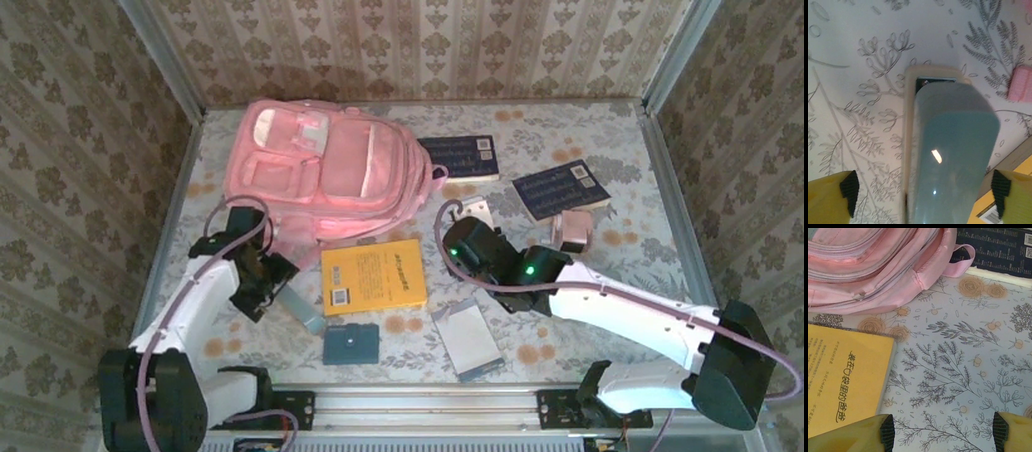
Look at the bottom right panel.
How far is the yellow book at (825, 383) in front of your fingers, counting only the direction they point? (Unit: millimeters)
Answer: For the fingertips to be even with the yellow book at (825, 383), the arm must advance 130 millimeters.
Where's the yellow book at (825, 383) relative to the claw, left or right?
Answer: To center on the yellow book at (825, 383), the arm must translate left.
